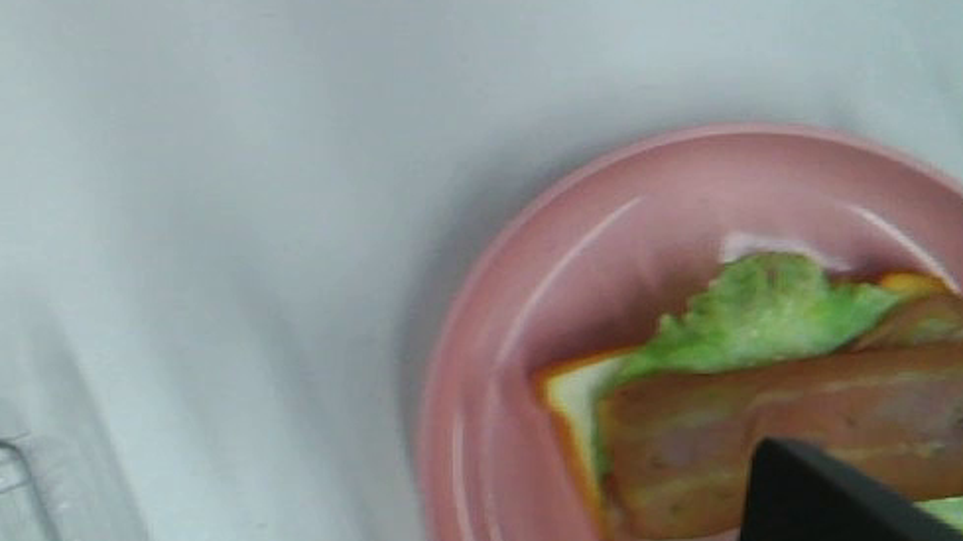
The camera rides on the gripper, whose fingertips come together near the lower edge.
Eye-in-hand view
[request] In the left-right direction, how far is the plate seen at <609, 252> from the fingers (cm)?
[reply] 8.1cm right
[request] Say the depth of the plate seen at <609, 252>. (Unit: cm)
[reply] 30.3cm
